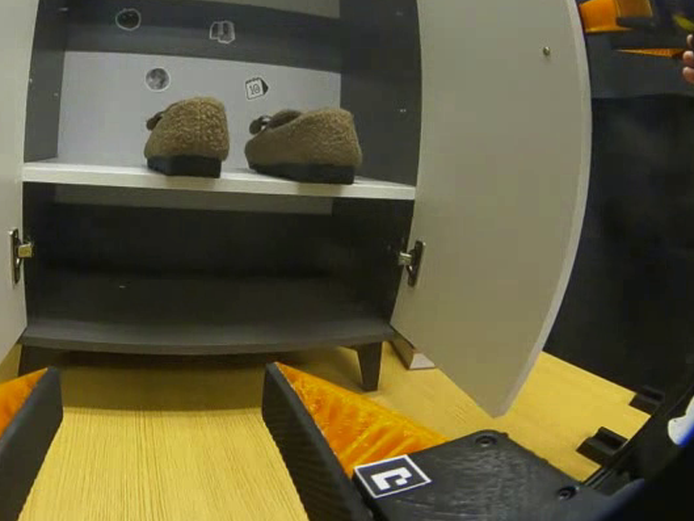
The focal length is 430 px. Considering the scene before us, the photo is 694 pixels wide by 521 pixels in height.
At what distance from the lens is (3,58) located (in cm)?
21.9

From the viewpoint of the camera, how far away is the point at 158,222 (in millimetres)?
643

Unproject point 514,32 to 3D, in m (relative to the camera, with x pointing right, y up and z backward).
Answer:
(0.194, 0.230, -0.340)

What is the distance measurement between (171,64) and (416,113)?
407 millimetres

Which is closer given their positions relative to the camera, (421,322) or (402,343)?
(421,322)

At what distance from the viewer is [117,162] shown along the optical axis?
595 millimetres

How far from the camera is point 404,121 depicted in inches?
21.60

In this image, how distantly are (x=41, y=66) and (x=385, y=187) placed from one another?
47.4 centimetres

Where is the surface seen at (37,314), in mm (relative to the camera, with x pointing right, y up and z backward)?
(-362, -92, -405)

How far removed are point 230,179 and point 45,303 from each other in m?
0.311

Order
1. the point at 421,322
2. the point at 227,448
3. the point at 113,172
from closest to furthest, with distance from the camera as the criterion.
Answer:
the point at 113,172
the point at 227,448
the point at 421,322

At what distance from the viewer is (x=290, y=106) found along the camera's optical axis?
0.688m

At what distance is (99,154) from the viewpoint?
1.888ft

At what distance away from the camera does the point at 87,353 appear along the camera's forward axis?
0.538m

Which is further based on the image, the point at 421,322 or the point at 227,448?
the point at 421,322

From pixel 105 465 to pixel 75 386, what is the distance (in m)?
0.167

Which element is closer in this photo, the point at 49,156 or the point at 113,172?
the point at 113,172

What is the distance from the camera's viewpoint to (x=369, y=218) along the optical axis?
0.644 m

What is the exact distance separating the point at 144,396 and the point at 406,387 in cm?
37.5

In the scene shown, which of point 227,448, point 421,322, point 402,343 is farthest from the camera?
point 402,343

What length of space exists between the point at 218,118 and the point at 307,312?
323 millimetres

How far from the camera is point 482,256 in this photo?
0.424m

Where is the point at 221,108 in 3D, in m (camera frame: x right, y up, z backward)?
(-0.118, 0.170, -0.372)
